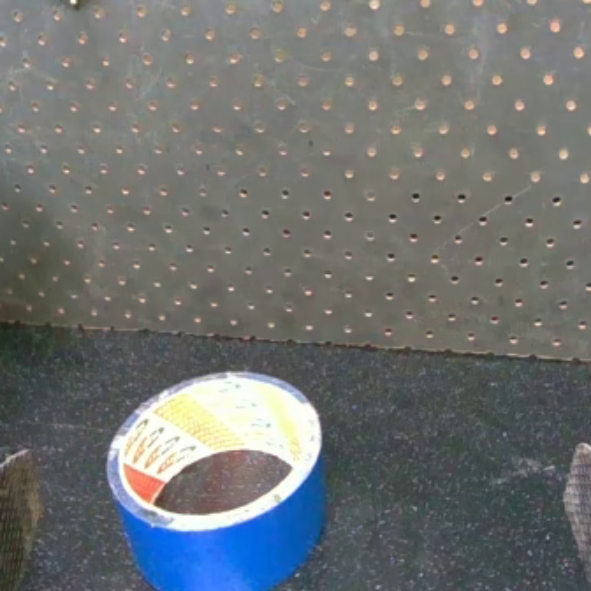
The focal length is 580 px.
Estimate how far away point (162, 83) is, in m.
0.330
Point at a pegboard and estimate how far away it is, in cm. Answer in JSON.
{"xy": [514, 159], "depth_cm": 31.2}
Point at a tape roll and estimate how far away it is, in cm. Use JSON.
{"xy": [213, 458], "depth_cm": 30.4}
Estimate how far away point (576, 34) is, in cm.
28.2
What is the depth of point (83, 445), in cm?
31.7
